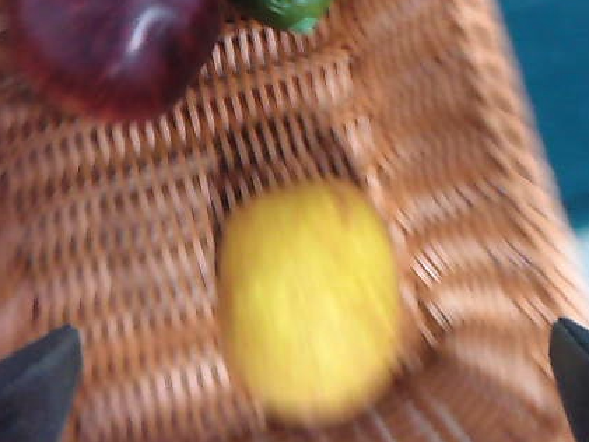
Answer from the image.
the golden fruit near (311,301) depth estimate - 17.8 cm
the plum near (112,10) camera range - 16.5 cm
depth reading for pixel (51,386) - 11.4 cm
